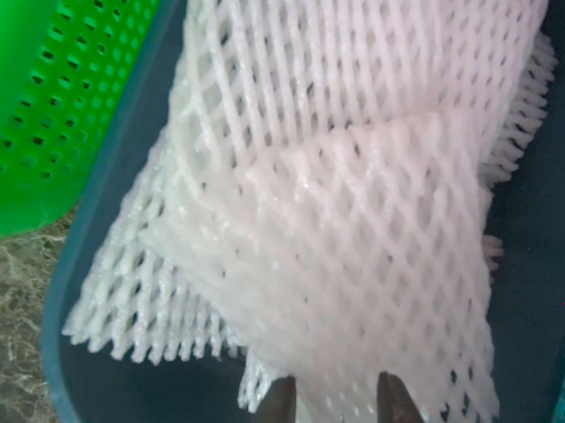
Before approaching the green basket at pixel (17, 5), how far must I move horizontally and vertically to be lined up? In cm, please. left 7.3, up 9.4
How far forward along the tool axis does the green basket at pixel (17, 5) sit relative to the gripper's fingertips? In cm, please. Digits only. 2.2
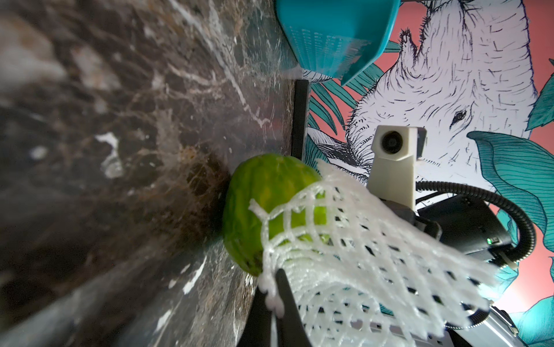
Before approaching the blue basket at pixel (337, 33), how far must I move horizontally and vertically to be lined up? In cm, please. right 6.4, up 11.3
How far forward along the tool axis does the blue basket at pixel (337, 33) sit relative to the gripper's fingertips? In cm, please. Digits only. 16.3
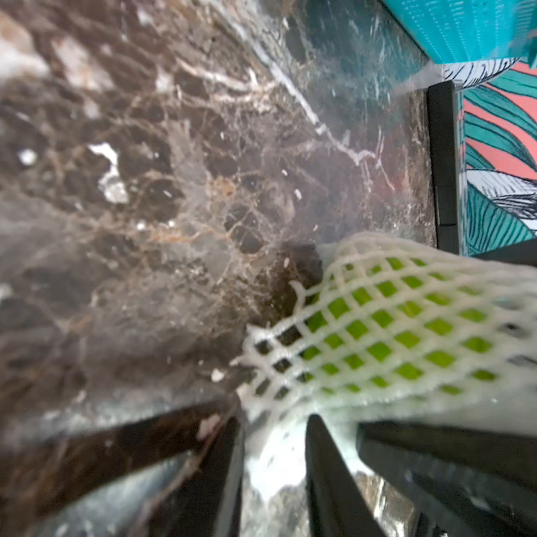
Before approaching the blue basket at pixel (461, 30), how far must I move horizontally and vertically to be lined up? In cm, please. right 16.6, up 13.8
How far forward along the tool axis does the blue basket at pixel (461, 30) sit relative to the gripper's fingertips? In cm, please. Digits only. 25.9
